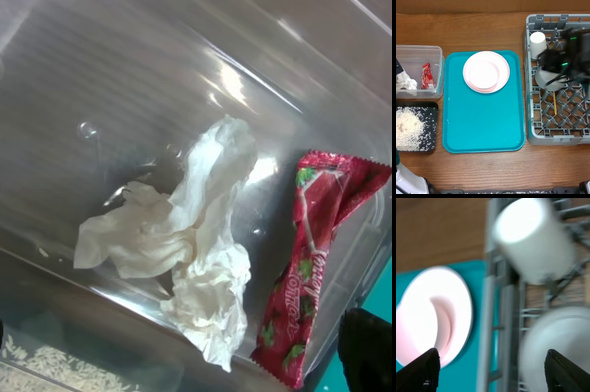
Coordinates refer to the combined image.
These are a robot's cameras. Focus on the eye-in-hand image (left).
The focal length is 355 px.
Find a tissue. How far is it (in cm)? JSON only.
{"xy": [187, 245], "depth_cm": 16.7}
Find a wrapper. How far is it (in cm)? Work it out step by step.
Position in the image: (314, 261)
Edge pixels: (261, 366), (350, 156)
Span in the image = √((350 - 261)² + (366 - 156)²) = 228 px
True span ≈ 13.2 cm
Distance from the camera = focal length · true span / span in the image = 355 · 13.2 / 228 = 20.6 cm
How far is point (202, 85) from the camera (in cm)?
21.2
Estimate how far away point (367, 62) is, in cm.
23.5
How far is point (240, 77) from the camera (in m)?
0.216
